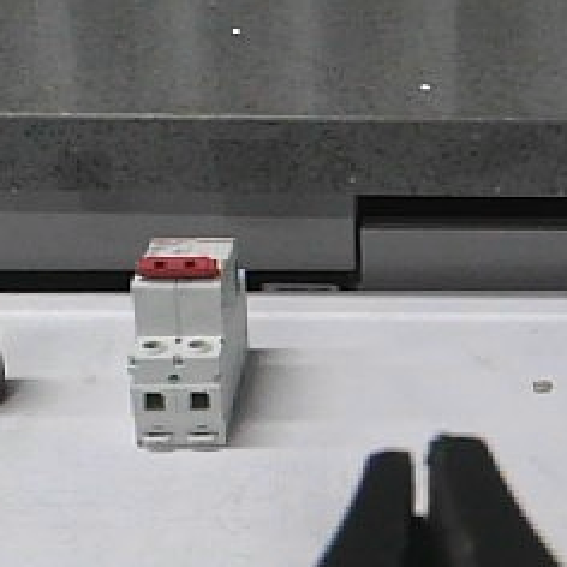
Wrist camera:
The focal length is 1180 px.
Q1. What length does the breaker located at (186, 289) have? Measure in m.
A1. 0.083 m

